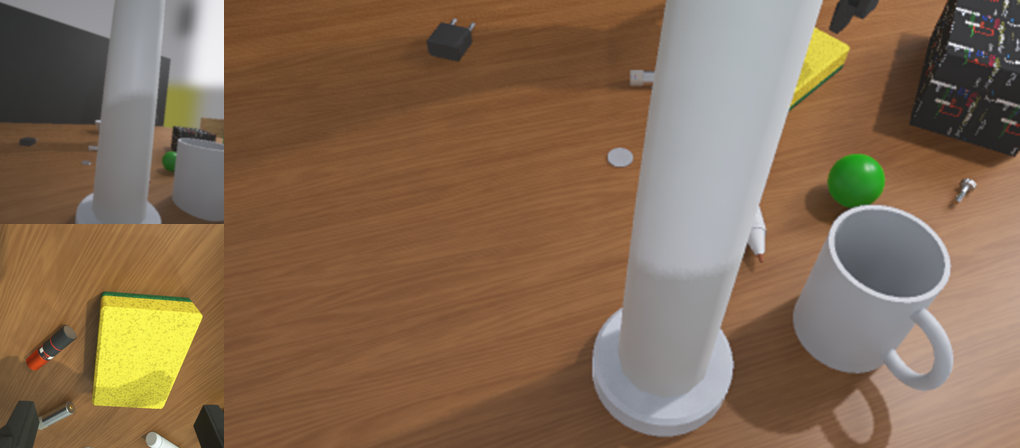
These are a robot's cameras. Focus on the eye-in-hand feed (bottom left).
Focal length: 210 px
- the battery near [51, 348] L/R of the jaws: left
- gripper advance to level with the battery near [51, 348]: 53 millimeters
